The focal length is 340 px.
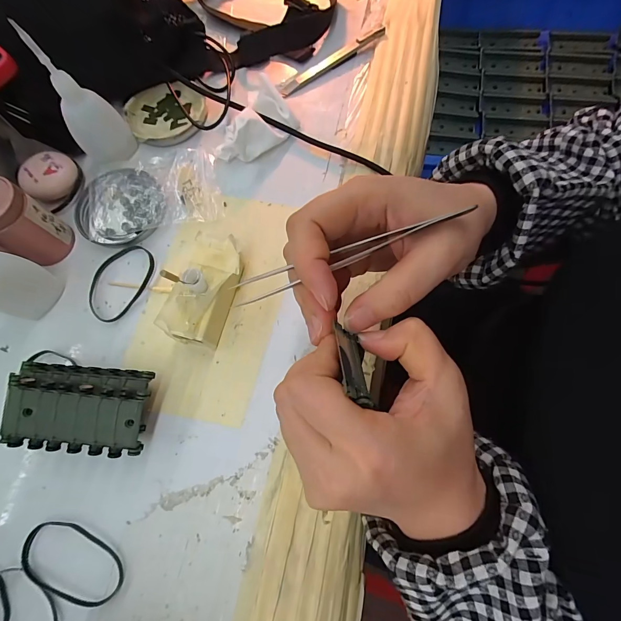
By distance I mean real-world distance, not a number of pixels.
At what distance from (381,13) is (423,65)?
10.0 centimetres

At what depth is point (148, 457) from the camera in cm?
24.6

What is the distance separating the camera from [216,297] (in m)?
0.248

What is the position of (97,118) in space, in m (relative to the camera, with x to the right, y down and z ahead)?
(-0.185, -0.167, 0.292)

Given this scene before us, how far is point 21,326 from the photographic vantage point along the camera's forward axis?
0.283 m

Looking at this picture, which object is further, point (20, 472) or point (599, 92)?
point (599, 92)

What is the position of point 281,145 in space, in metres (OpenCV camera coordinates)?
(-0.027, -0.159, 0.322)

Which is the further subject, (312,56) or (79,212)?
(312,56)

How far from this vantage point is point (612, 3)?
1.722ft

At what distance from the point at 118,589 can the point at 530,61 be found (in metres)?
0.833

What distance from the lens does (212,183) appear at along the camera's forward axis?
1.014ft

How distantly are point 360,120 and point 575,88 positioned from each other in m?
0.452

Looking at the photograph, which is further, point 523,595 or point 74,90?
point 74,90

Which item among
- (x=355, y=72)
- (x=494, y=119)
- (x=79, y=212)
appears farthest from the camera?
(x=494, y=119)

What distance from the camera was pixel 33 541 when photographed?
22.9 cm

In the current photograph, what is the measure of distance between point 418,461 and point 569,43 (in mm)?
750

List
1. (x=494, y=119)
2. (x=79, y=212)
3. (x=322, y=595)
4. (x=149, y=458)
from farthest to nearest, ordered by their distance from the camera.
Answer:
(x=494, y=119) → (x=79, y=212) → (x=149, y=458) → (x=322, y=595)

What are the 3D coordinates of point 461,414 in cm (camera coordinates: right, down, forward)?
(7.0, 4.8, 15.6)

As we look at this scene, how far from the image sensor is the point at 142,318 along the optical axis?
0.280m

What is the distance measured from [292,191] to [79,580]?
33.2 cm

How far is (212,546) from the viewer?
228 mm

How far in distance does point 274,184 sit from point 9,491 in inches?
12.53

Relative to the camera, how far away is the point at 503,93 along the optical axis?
1.773ft
